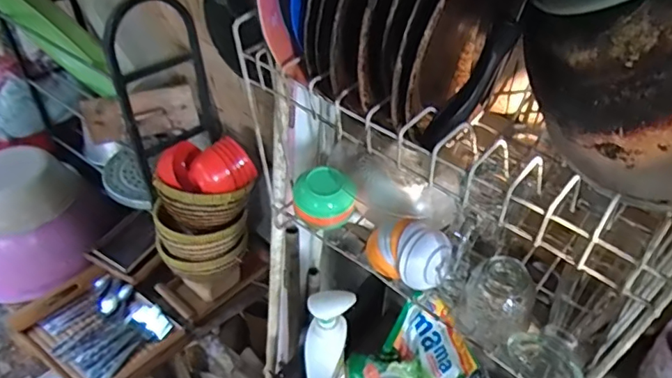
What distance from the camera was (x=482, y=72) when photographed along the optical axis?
411mm

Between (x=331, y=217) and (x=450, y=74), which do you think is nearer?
(x=450, y=74)

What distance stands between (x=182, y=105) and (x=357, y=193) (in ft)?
2.019

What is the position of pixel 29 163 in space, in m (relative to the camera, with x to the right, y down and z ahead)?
(-0.685, -0.057, 1.222)

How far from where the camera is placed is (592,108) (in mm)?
342

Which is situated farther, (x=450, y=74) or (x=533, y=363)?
(x=533, y=363)

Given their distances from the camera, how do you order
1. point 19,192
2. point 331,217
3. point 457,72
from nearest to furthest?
point 457,72 → point 331,217 → point 19,192

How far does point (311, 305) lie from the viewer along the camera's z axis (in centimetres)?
66.7

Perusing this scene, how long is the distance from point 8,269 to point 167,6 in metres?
0.767

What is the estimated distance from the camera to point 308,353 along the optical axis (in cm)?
71.4

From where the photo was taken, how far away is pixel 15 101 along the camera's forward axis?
54.50 inches

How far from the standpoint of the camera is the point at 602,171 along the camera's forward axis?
379 millimetres

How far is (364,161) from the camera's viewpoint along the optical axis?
25.38 inches

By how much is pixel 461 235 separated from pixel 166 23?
794mm

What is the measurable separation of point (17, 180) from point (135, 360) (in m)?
0.505

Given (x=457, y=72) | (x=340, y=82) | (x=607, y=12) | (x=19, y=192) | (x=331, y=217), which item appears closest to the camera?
(x=607, y=12)

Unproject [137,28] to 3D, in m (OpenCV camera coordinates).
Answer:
(-0.361, -0.292, 0.996)

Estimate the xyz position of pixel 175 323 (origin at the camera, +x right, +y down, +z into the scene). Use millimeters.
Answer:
(-347, 291, 1153)

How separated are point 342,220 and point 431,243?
134 millimetres

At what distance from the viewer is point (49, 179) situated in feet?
3.922

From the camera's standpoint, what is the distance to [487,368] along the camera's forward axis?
0.792m

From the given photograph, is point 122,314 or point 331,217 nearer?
point 331,217

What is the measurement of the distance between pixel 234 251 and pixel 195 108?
0.318 m
